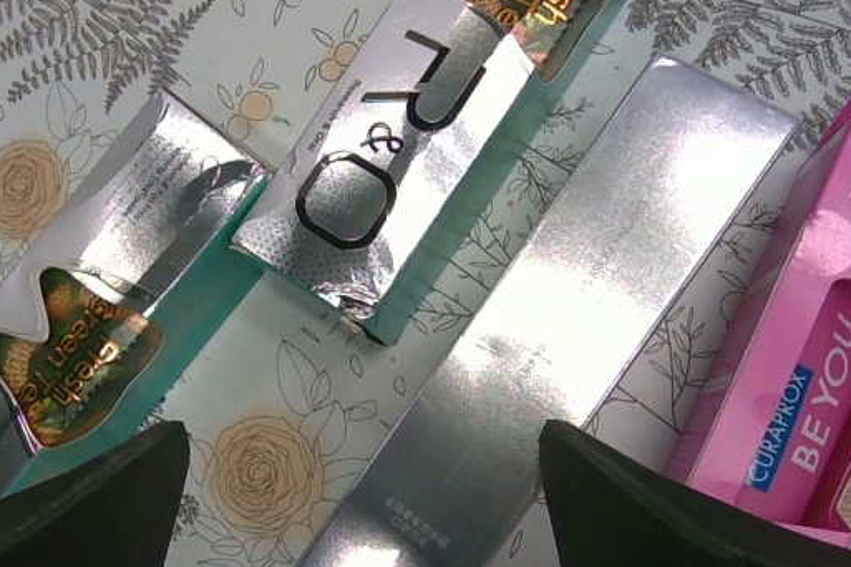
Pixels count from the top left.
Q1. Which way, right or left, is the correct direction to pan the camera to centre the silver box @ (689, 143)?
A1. right

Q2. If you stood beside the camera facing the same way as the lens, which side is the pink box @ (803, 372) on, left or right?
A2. right

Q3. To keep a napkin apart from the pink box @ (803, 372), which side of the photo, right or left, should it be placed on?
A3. left

